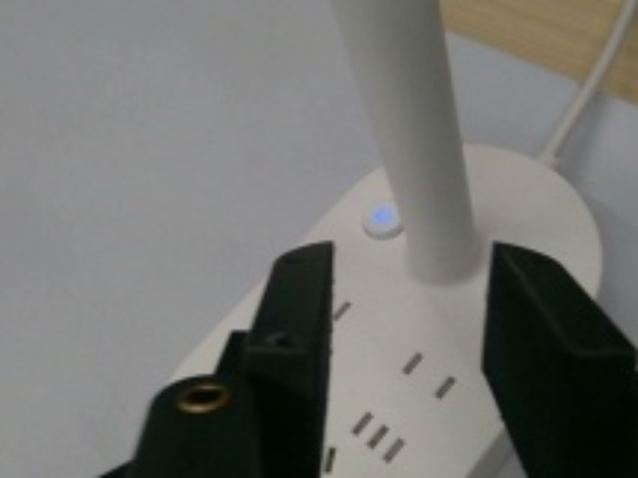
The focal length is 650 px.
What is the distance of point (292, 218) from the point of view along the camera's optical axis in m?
0.28

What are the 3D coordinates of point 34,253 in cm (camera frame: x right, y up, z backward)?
(-13.8, -0.7, -32.0)

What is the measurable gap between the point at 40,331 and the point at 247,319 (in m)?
0.12

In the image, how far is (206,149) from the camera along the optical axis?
32.3cm

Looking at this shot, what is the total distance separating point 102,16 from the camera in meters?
0.42

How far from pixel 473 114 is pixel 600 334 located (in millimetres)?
225

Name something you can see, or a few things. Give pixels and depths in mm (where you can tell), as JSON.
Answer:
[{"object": "smooth white tube", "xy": [387, 69], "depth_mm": 137}, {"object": "small lit button", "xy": [381, 218]}]

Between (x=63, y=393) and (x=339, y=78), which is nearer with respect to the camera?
(x=63, y=393)

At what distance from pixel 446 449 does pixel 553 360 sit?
11.7 cm

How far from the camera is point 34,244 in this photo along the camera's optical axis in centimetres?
32.3

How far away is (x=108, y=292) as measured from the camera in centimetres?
29.2

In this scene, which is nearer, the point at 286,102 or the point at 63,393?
the point at 63,393

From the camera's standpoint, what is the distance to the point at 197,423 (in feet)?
0.22

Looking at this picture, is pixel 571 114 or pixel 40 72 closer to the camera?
pixel 571 114

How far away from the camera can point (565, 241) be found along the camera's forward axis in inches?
8.18

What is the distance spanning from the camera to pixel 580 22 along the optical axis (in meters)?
0.33

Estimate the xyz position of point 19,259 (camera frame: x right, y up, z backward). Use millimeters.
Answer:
(-146, -10, -320)

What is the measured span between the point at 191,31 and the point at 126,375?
0.21 meters
